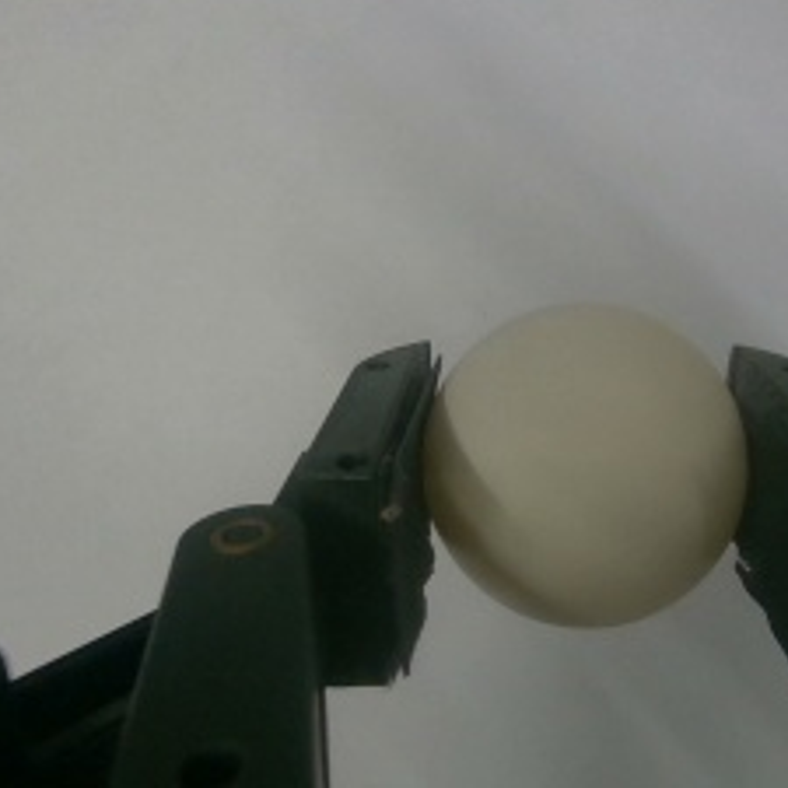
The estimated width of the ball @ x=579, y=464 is 3.7 centimeters.
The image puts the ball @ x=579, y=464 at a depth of 8.4 centimeters.
